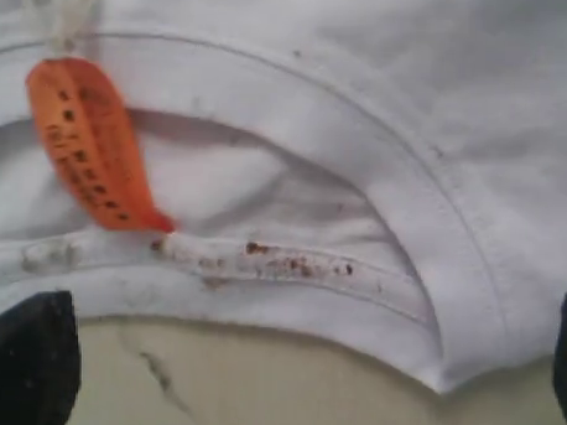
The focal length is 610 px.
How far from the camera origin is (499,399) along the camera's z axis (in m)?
0.168

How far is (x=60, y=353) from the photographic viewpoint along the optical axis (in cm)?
11.5

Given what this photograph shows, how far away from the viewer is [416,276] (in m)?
0.157

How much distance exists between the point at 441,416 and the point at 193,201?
0.298 ft

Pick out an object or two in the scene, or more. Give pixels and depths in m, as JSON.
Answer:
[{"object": "orange neck tag", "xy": [89, 146], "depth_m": 0.144}, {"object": "ribbed collar", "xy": [331, 139], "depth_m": 0.147}]

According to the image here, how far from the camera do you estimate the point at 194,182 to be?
157mm

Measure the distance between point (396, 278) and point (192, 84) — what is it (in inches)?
2.81

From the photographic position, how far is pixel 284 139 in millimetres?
149

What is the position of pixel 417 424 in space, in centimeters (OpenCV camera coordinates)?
(3.8, 5.9, 17.4)

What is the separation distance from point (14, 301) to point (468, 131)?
0.437 feet

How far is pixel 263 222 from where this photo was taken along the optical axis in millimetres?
158

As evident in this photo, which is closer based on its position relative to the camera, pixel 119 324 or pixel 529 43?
pixel 529 43

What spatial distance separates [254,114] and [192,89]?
0.053 feet

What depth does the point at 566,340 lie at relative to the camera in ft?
0.377

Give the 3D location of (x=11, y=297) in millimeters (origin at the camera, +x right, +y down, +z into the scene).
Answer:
(-76, 24, 180)

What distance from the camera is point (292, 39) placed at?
141 millimetres
